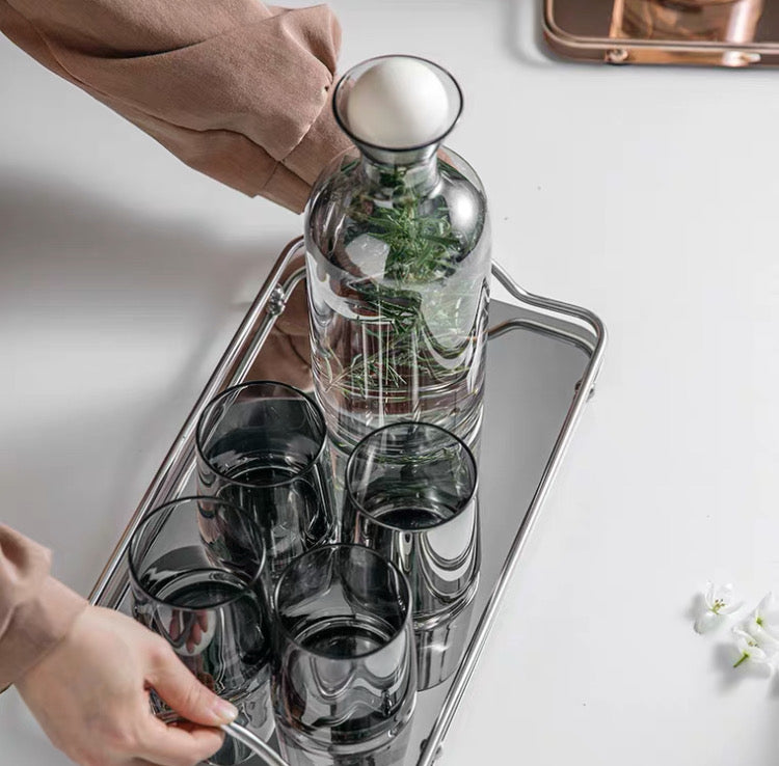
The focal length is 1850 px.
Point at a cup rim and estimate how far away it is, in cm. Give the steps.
Location: (369, 552)
Edge pixels: (273, 600), (411, 604)
Size in the image = √((411 − 273)² + (604 − 600)²) = 138 px
Actual size ≈ 6.6 cm
Depth = focal length × actual size / size in the image = 1850 × 6.6 / 138 = 88.5 cm
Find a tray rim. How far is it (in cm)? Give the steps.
Location: (247, 353)
Edge pixels: (160, 465), (575, 423)
Size in the image = √((575 − 160)² + (465 − 423)²) = 417 px
Actual size ≈ 25.0 cm
Depth = focal length × actual size / size in the image = 1850 × 25.0 / 417 = 110.9 cm
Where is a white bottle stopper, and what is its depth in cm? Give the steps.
Location: (398, 104)
Edge pixels: (346, 110), (448, 99)
Size in the image = √((448 − 346)² + (110 − 99)²) = 103 px
Actual size ≈ 5.0 cm
Depth = focal length × actual size / size in the image = 1850 × 5.0 / 103 = 89.8 cm
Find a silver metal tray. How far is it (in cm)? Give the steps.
Location: (510, 442)
Edge pixels: (136, 509), (581, 413)
Size in the image = √((581 − 136)² + (509 − 413)²) = 455 px
Actual size ≈ 27.4 cm
Depth = focal length × actual size / size in the image = 1850 × 27.4 / 455 = 111.4 cm
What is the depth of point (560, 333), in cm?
115.4
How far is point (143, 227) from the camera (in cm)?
122.2
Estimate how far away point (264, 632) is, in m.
0.912
